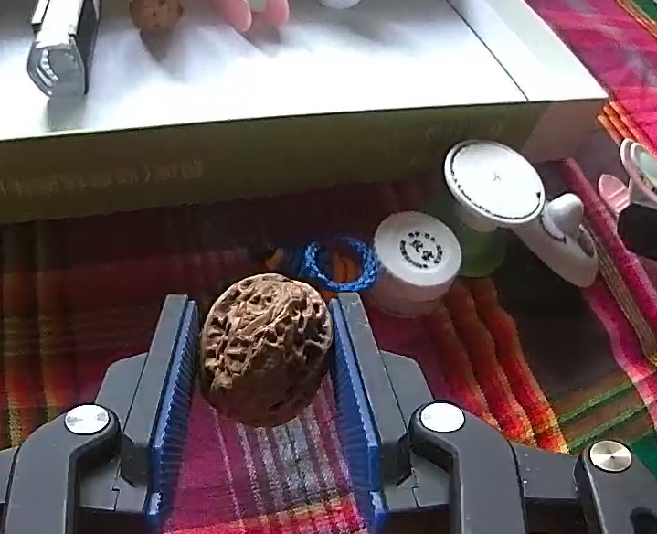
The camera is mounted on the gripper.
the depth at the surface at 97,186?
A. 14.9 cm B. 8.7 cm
A
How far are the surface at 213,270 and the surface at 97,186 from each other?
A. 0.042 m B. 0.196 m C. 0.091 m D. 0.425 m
A
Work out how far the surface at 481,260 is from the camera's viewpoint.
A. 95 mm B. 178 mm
B
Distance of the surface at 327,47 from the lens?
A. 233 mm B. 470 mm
A
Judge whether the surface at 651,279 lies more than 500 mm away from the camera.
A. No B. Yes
A
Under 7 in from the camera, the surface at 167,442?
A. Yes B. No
A
